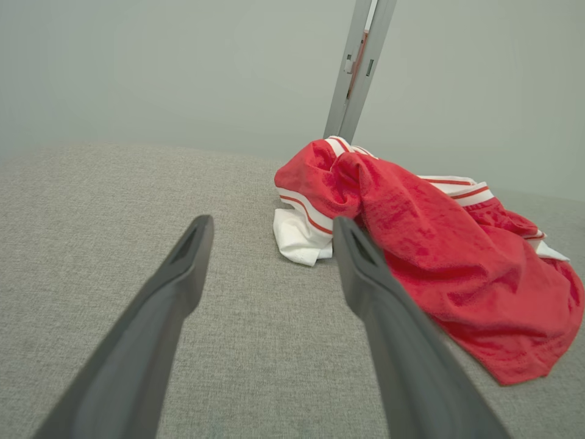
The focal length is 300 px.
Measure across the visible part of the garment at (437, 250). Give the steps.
Actual size ≈ 26.5 cm
Edge pixels: (288, 162), (576, 332)
Size in pixels = sqrt((576 - 288)^2 + (332 - 162)^2) = 334 px
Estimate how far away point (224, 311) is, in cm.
21.6
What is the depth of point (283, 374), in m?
0.19
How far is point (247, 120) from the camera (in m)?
0.72
